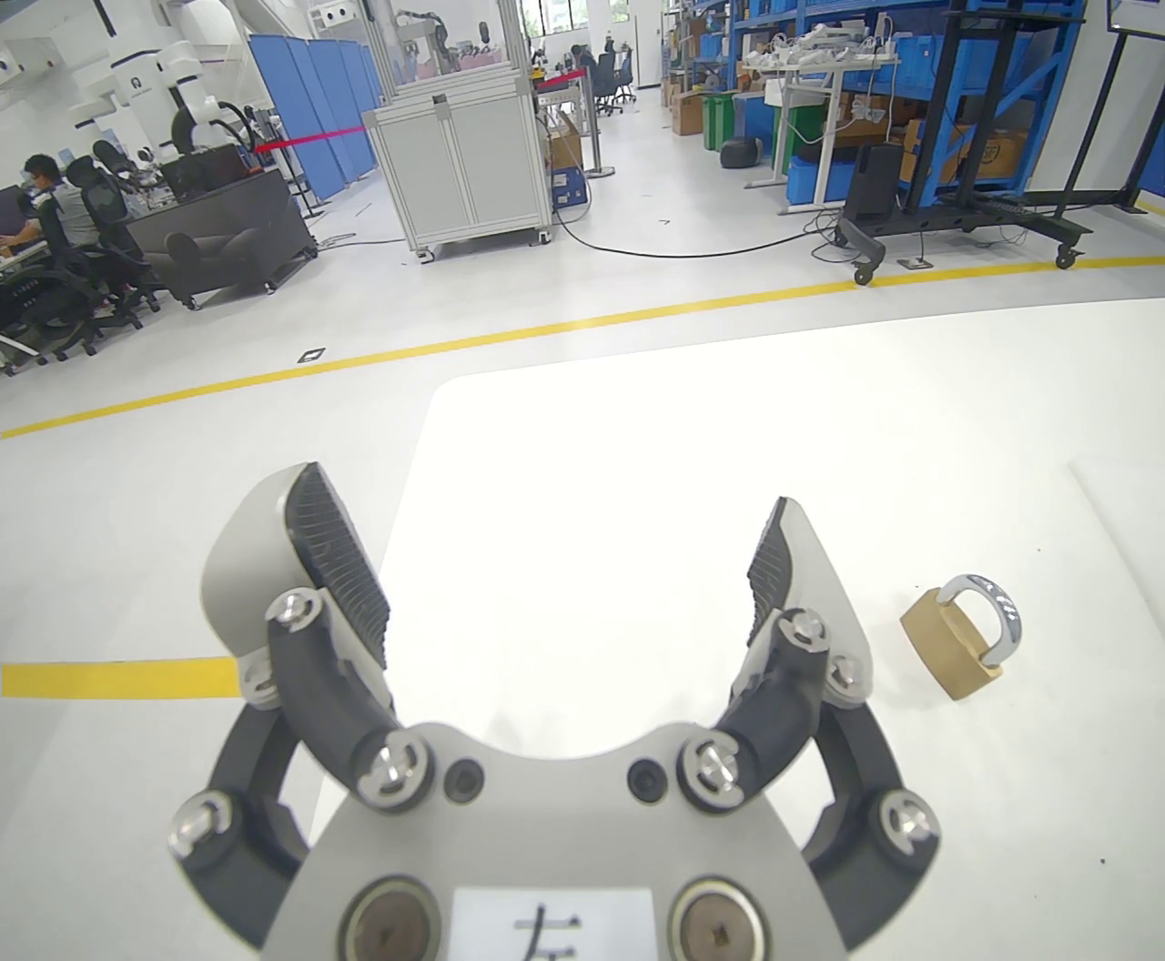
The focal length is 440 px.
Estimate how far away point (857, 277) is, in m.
1.759
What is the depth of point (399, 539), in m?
0.317
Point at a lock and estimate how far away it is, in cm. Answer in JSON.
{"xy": [960, 641], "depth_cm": 18.8}
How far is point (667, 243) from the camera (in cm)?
239.8
